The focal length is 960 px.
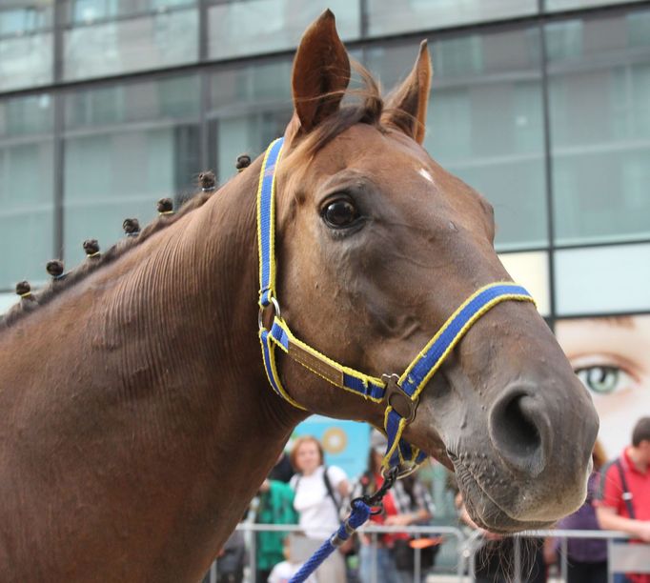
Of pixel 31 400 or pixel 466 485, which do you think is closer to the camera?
pixel 466 485

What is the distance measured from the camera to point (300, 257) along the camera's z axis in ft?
8.64

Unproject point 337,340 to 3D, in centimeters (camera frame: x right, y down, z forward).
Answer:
(3, 13, 253)

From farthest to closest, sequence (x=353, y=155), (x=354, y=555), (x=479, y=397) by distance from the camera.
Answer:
(x=354, y=555) → (x=353, y=155) → (x=479, y=397)

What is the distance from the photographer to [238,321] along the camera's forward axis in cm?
276

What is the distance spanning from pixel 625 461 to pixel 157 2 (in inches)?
418

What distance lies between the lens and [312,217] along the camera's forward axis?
262cm

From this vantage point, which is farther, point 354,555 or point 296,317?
point 354,555

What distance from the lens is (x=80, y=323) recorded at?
287 centimetres

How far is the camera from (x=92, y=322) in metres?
2.85

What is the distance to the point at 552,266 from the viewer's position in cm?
1214

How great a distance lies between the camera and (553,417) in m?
2.07

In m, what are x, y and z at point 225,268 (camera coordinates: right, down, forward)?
(-0.29, -0.07, 2.80)

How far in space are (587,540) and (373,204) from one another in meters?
4.87

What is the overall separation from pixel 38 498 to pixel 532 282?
10158 millimetres

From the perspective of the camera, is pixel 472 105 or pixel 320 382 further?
pixel 472 105

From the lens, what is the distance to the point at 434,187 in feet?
8.39

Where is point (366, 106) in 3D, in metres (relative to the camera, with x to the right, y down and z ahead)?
(0.12, -0.55, 2.82)

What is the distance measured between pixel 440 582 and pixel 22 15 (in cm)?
1142

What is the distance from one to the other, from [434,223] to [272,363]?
0.59m

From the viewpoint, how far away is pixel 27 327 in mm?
2947

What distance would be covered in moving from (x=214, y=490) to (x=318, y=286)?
67 centimetres

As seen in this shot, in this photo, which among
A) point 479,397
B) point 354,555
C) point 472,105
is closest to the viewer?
point 479,397
